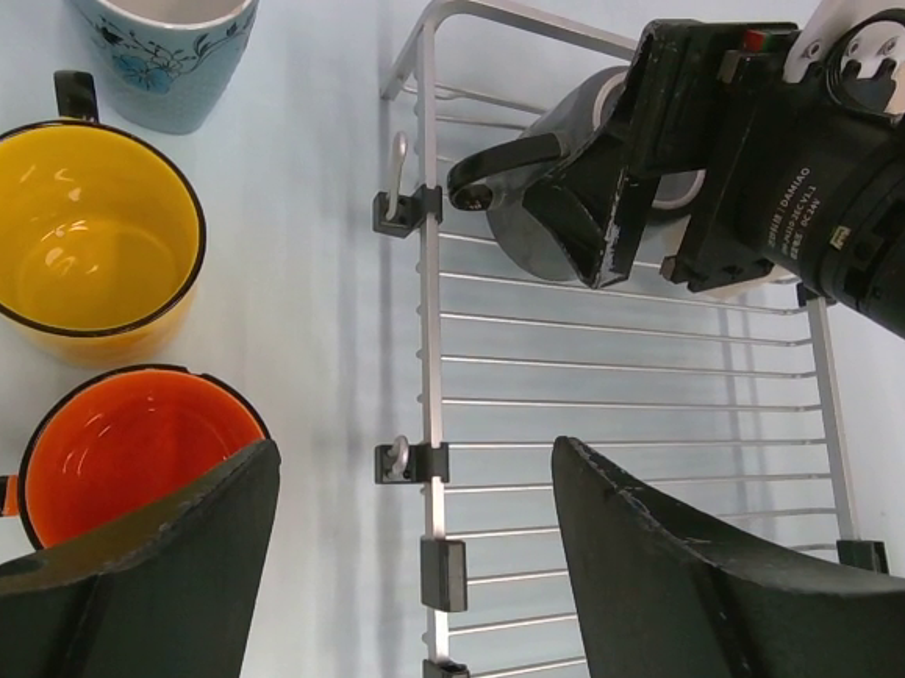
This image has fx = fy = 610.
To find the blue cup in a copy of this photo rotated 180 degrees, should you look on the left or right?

Right.

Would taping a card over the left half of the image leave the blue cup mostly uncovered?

No.

